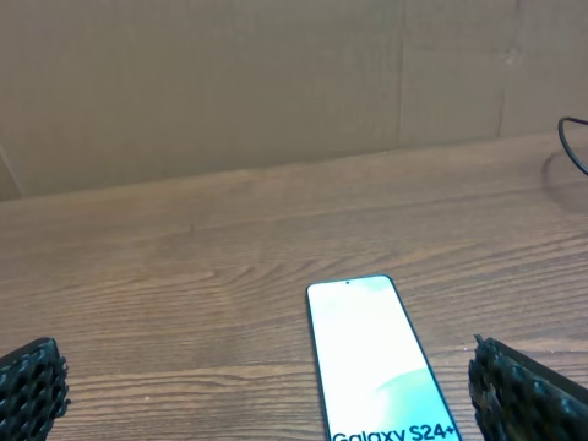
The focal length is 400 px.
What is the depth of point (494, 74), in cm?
54.2
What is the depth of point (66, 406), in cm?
29.7
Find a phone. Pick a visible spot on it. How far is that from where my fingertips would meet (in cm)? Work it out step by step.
Where the fingertips would meet: pixel (254, 362), depth ≈ 9.5 cm
Phone: pixel (384, 402), depth ≈ 24.9 cm
Ahead = object depth - fingertip depth = 24.9 - 9.5 = 15.4 cm
Right of the fingertips ≈ 8.0 cm
Down from the fingertips ≈ 8.0 cm
Distance = sqrt(ahead^2 + right^2 + down^2) = sqrt(15.4^2 + 8.0^2 + 8.0^2) = 19.1 cm
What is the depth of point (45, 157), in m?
0.66
